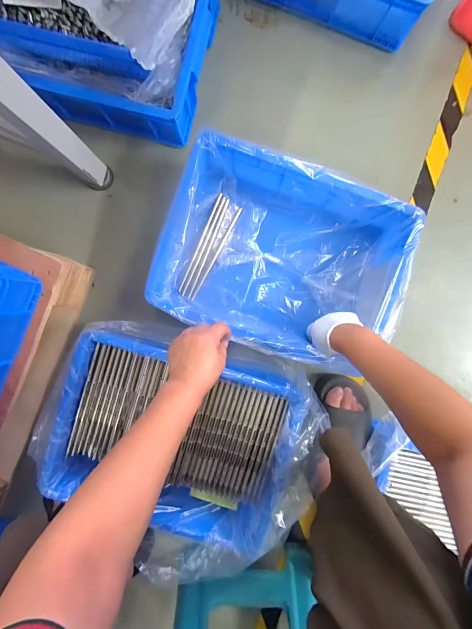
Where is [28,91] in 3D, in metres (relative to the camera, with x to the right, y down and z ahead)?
(-0.253, -0.272, 0.362)

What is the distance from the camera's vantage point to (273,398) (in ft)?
1.748

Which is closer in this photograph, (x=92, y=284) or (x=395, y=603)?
(x=395, y=603)

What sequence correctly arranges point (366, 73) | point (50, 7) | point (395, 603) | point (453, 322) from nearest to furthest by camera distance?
point (395, 603) → point (50, 7) → point (366, 73) → point (453, 322)

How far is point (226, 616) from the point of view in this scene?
2.127 ft

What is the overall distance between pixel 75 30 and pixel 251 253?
0.472 meters

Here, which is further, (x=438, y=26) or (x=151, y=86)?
(x=438, y=26)

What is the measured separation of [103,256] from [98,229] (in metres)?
0.057

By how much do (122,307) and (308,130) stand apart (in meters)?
0.501

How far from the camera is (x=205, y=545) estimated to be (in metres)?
0.489

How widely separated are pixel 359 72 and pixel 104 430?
848mm

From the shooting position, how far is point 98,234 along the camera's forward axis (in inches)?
24.51

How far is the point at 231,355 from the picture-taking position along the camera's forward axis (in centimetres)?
60.8

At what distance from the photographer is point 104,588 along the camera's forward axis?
0.796 feet

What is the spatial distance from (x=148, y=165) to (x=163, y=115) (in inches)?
4.68

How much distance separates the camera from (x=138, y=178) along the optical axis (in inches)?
23.65

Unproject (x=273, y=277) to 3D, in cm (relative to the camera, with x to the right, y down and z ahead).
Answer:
(7.4, -7.2, 58.1)

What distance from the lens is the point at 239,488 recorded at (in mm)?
541

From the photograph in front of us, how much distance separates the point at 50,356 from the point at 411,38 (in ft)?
3.320

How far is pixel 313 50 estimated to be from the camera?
1.934 feet

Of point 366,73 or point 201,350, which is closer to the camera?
point 201,350

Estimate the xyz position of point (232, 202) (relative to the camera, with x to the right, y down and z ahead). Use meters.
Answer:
(-0.008, -0.225, 0.597)

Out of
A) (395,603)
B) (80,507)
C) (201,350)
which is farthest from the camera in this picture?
(201,350)
